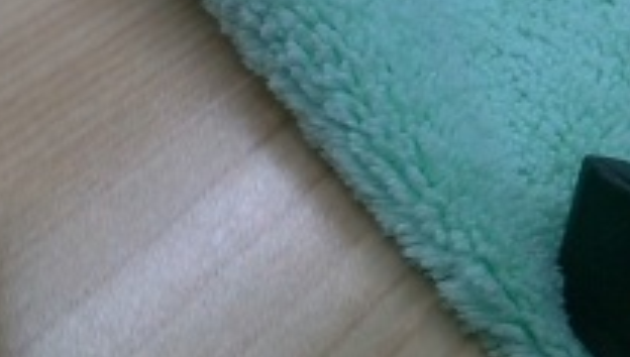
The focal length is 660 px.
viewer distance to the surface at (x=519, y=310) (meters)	0.090
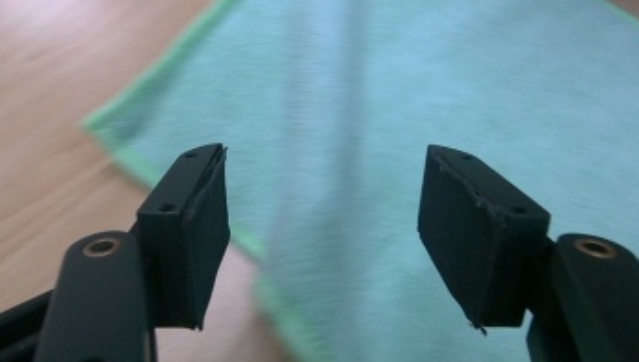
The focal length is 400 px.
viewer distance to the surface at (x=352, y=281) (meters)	0.156
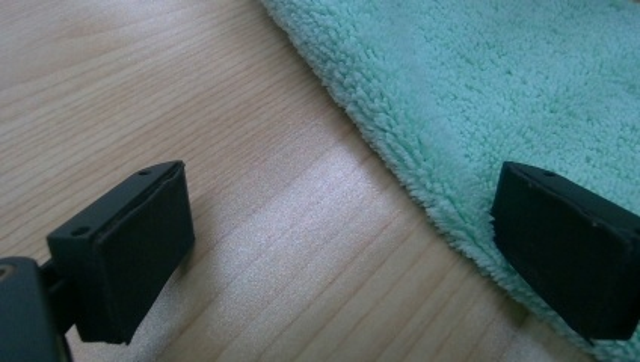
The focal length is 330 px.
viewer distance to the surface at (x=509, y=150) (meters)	0.099
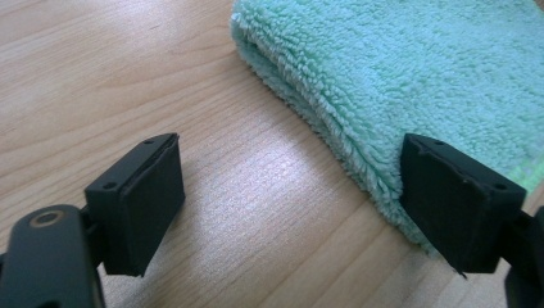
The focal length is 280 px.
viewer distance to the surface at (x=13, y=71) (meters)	0.119
